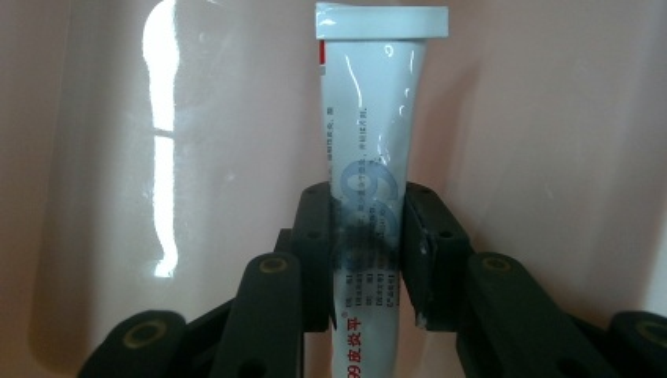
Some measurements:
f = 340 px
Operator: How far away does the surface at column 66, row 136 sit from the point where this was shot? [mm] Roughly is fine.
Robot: Around 142 mm.
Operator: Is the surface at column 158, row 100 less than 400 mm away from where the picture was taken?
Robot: Yes.
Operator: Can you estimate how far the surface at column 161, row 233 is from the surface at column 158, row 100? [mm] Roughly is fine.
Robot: Around 60 mm.
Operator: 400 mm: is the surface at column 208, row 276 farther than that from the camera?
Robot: No.
